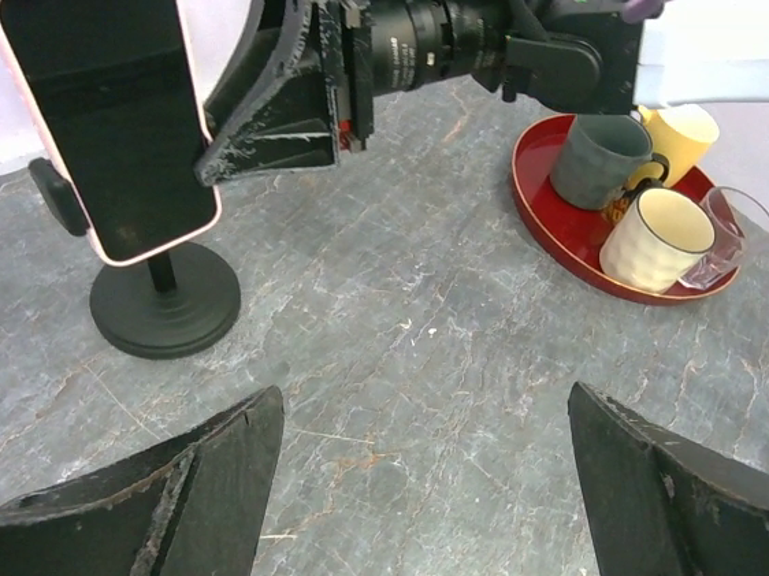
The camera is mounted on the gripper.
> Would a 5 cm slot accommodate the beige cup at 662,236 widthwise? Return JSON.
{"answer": false}
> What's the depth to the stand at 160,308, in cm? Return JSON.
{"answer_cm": 41.7}
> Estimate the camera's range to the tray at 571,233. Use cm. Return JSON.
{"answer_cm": 60.9}
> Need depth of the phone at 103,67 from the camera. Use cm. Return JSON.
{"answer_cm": 23.6}
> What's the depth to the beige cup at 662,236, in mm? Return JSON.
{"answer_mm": 514}
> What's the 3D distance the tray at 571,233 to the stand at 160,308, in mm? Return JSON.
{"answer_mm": 428}
